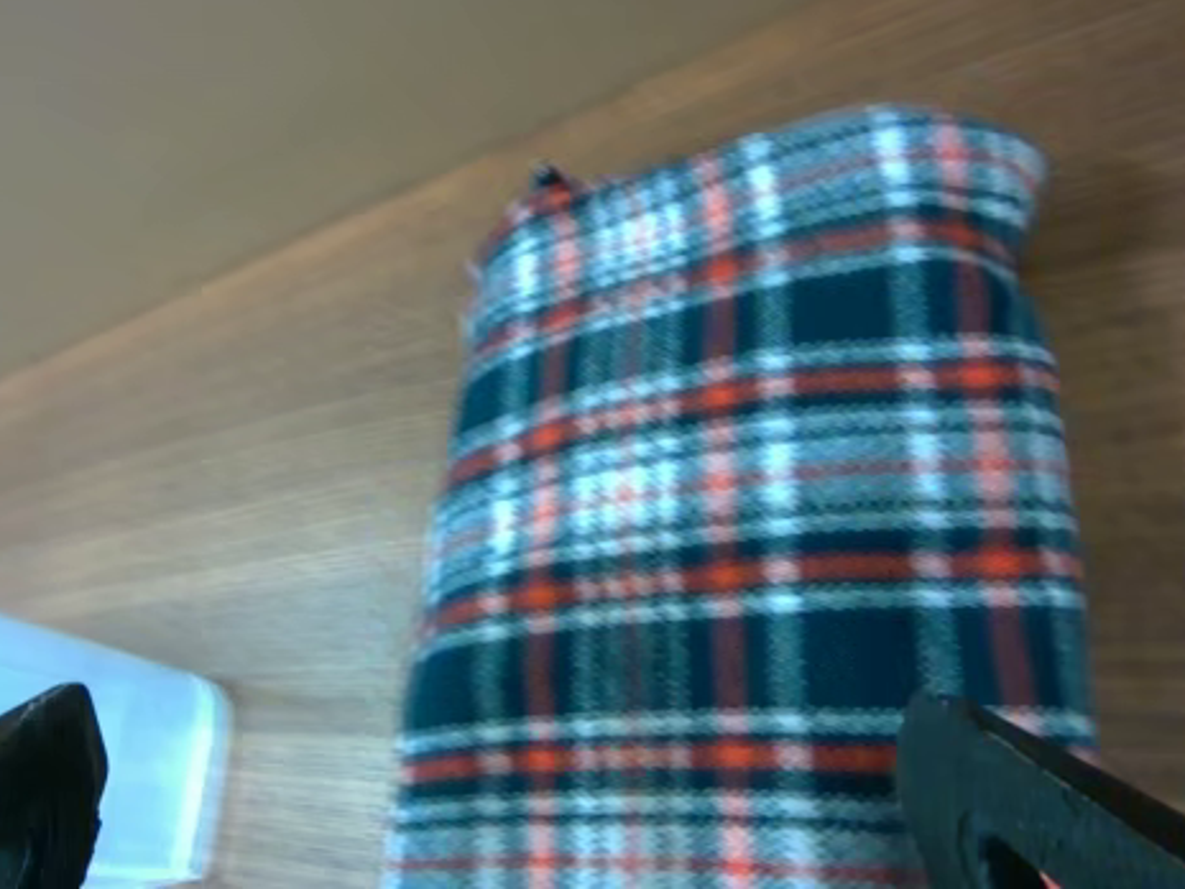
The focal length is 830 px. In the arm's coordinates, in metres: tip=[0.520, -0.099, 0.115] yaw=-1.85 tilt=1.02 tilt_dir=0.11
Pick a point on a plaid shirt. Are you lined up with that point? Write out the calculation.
Plaid shirt: at (759, 545)
Where the gripper would land, going straight down: (743, 780)
Error right in the picture ~ 0.009 m
Error up in the picture ~ 0.043 m
Picture right, in the arm's axes = (cos(yaw), sin(yaw)) = (cos(-1.85), sin(-1.85)) = (-0.276, -0.961)
Picture up, in the arm's axes = (-sin(yaw), cos(yaw)) = (0.961, -0.276)
Move = error right * picture right + error up * picture up = 0.009 * (-0.276, -0.961) + 0.043 * (0.961, -0.276) = (0.039, -0.021) m
New position = tip + move = (0.520, -0.099) + (0.039, -0.021) = (0.559, -0.120) m
Length of the move = sqrt(0.039**2 + (-0.021)**2) = 0.044 m
Lined up (within 0.02 m)? 0.044 >= 0.02, so no
